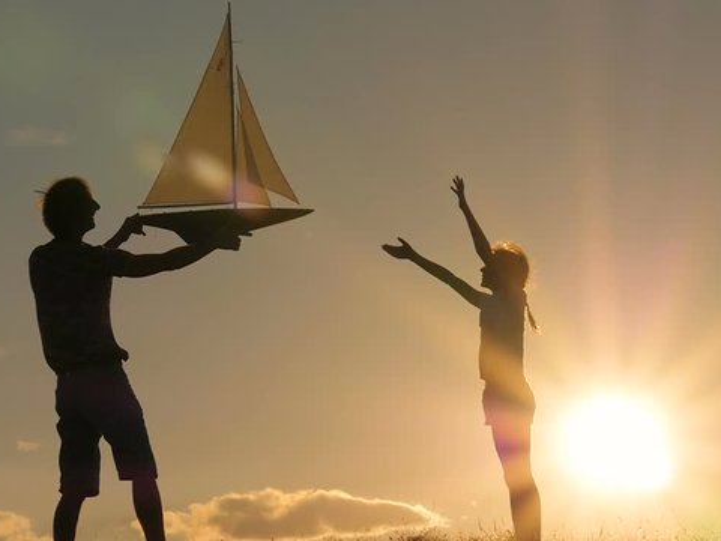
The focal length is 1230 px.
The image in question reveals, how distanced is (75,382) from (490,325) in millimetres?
3583

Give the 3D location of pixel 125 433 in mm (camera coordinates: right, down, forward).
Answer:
(-1520, 1054, 7951)

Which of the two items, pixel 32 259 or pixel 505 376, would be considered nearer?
pixel 32 259

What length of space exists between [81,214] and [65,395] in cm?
123

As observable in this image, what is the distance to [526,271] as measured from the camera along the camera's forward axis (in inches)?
409

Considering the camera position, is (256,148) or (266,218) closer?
(266,218)

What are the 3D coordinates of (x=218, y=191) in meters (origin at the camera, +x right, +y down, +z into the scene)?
(-1.41, -0.78, 12.21)

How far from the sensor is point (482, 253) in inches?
402

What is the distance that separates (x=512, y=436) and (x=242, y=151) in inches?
169

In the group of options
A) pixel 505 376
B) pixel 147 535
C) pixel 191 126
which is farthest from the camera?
pixel 191 126

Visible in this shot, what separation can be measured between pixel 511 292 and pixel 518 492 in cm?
164

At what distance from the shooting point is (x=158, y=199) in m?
12.9

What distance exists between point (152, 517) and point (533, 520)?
11.6ft

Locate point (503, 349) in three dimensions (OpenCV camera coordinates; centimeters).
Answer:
(118, 65, 1009)

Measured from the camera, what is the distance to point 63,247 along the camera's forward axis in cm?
822

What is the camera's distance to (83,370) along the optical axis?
8.02 metres

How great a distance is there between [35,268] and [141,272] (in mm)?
882

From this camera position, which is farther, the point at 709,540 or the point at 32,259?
the point at 709,540

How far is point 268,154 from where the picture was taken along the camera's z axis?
42.3 feet

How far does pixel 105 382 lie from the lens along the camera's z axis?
7.97 metres

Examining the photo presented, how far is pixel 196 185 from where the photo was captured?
1238 cm

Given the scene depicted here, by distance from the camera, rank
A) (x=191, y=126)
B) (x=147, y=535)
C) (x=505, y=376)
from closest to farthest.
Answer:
(x=147, y=535), (x=505, y=376), (x=191, y=126)

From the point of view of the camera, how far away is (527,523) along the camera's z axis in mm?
10073
